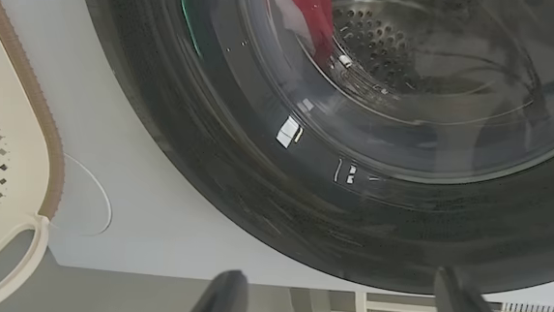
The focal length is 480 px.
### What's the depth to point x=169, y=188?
Depth: 47.7 cm.

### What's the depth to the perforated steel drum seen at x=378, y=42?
Depth: 42.7 cm.

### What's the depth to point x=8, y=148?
Depth: 43.5 cm.

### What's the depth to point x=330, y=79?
Depth: 43.0 cm.

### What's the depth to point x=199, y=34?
Depth: 35.1 cm.

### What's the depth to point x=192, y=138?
Depth: 37.1 cm.

